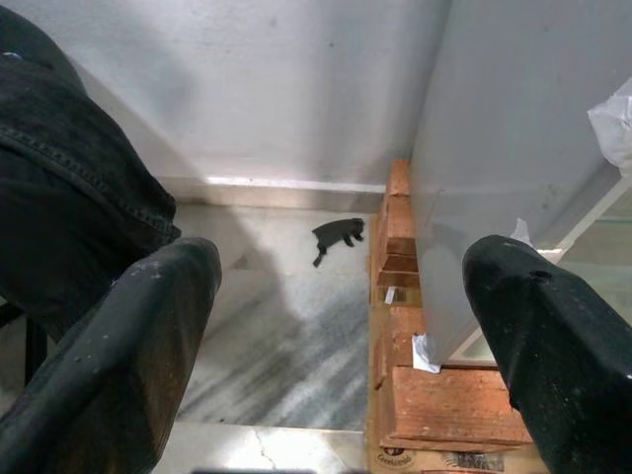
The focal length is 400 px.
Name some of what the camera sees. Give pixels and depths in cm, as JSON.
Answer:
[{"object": "small black scrap", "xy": [338, 237], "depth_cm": 94.0}]

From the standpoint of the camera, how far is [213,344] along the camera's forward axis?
81.3cm

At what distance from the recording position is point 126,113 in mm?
787

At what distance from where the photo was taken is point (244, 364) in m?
0.793

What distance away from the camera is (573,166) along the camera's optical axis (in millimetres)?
246

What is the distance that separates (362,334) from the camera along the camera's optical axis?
2.700ft

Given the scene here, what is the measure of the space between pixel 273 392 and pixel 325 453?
0.143 m

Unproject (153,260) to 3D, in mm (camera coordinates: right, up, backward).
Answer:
(-31, -4, -76)

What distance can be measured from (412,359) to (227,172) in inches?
22.45

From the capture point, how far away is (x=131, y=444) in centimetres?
6.2

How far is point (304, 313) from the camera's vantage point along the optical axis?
0.846 meters

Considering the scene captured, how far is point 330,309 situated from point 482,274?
77.4 cm

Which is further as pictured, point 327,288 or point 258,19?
point 327,288

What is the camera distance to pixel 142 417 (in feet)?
0.207

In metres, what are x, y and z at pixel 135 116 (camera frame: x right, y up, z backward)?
(-0.361, 0.238, -0.793)

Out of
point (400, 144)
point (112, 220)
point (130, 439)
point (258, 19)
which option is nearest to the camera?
point (130, 439)

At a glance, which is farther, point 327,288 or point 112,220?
point 327,288

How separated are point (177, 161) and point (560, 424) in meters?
0.919
